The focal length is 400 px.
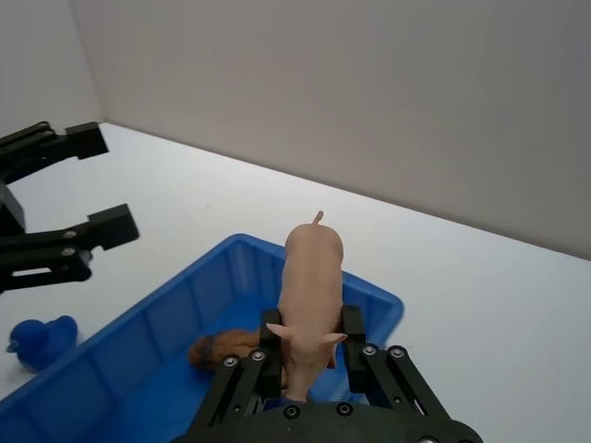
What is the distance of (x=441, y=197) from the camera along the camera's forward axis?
0.50 metres

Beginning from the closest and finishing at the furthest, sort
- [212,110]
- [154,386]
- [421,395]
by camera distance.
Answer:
1. [421,395]
2. [154,386]
3. [212,110]

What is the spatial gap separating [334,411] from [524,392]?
0.898 feet

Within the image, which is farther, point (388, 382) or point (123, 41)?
point (123, 41)

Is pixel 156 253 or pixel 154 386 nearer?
pixel 154 386

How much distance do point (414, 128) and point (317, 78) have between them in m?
0.14

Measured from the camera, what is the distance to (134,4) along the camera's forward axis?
62.9 centimetres

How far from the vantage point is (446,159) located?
47.4 centimetres

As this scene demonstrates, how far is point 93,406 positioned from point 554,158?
48.0 centimetres

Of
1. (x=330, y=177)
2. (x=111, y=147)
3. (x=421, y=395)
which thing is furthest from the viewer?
(x=111, y=147)

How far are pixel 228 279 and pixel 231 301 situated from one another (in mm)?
26

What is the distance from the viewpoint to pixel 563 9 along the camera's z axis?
344 mm

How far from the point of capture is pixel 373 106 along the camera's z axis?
1.617 feet

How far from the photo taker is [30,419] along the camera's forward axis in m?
0.26

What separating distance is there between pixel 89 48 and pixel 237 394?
32.59 inches

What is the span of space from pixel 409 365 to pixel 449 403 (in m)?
0.20

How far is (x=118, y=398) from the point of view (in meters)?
0.31

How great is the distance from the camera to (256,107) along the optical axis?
0.60 m

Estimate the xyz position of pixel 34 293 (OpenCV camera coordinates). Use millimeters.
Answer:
(-285, 79, 430)

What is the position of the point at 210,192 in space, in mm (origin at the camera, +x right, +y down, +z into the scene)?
(-126, -44, 592)

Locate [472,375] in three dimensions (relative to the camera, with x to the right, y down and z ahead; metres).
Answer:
(0.146, 0.128, 0.323)

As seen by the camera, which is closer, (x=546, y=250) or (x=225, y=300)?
(x=225, y=300)

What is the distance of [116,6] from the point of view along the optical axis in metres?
0.65
